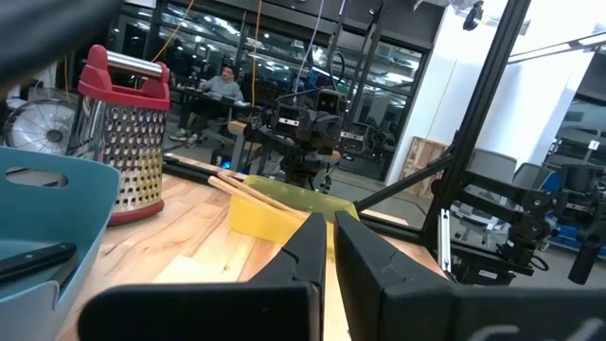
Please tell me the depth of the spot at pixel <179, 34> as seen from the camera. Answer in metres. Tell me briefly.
Seen from the camera, the spot at pixel <179, 34> lies at a depth of 4.571 m.
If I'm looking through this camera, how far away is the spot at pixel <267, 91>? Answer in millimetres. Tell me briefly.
The spot at pixel <267, 91> lies at roughly 4769 mm from the camera.
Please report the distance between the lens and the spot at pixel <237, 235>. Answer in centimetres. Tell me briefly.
Looking through the camera, the spot at pixel <237, 235> is about 56.0 cm away.
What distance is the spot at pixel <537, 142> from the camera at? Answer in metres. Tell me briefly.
The spot at pixel <537, 142> appears at a camera distance of 3.548 m.
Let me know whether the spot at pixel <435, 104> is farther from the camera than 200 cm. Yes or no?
Yes.
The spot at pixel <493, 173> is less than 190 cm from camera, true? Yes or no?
No.
